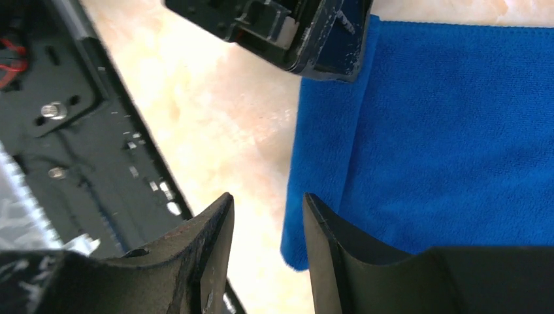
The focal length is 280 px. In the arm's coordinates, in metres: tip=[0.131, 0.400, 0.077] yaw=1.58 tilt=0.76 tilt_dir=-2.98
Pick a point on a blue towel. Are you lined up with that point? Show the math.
Blue towel: at (424, 148)
Spot straight below the gripper: (282, 177)
Gap right in the image ≈ 0.093 m
Gap up in the image ≈ 0.023 m
Image right, in the arm's axes = (cos(yaw), sin(yaw)) = (cos(1.58), sin(1.58)) = (-0.009, 1.000)
Image up, in the arm's axes = (-sin(yaw), cos(yaw)) = (-1.000, -0.009)
Move = gap right × image right + gap up × image up = 0.093 × (-0.009, 1.000) + 0.023 × (-1.000, -0.009) = (-0.024, 0.093) m
Target = tip + move = (0.131, 0.400) + (-0.024, 0.093) = (0.107, 0.493) m
Distance to move = √((-0.024)² + 0.093²) = 0.096 m
Lined up (within 0.02 m)? 0.096 ≥ 0.02, so no
